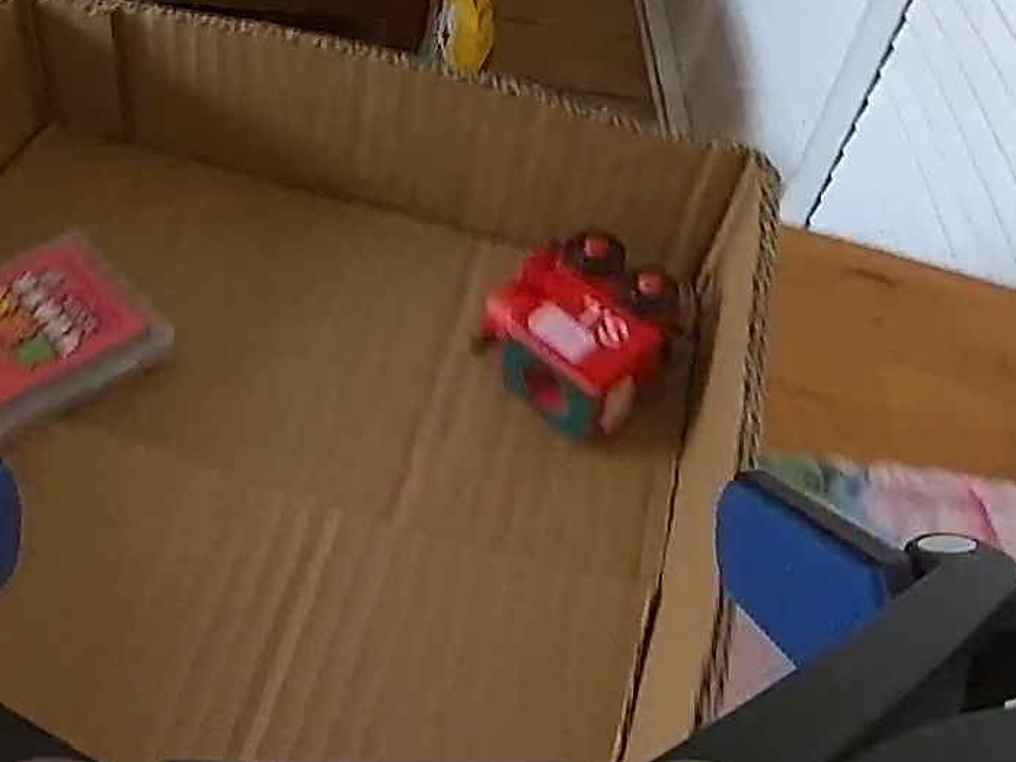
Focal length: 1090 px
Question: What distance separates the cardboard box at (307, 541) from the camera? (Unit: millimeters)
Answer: 256mm

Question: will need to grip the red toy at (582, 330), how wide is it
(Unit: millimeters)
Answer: 44mm

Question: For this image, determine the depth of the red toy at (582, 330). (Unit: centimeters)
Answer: 27.3cm

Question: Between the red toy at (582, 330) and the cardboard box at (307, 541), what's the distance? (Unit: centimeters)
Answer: 8.7cm

